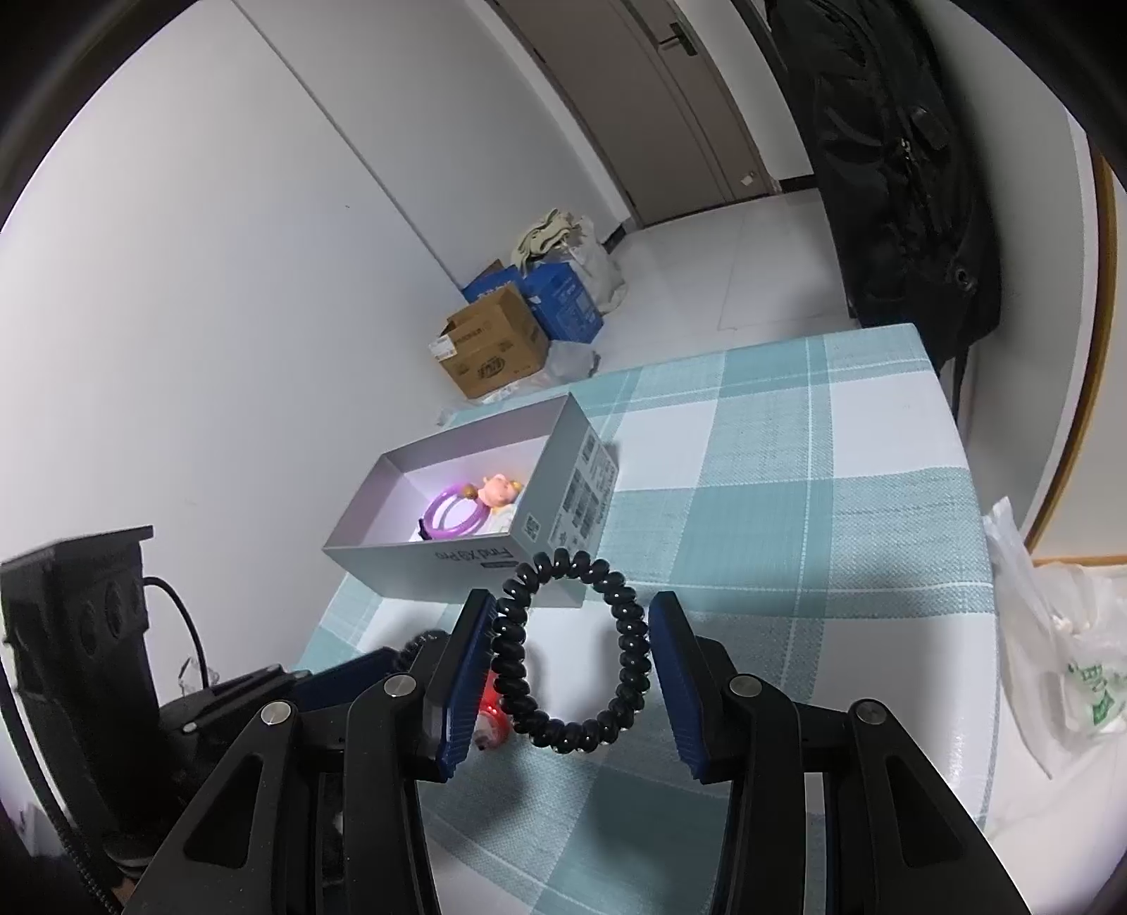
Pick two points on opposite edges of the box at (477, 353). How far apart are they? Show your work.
True span ≈ 29.1 cm
Endpoints: (447, 373), (534, 317)
Apparent span = √((534 - 447)² + (373 - 317)²) = 103 px
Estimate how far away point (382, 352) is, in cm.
108.0
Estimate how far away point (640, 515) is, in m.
0.23
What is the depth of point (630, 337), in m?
1.32
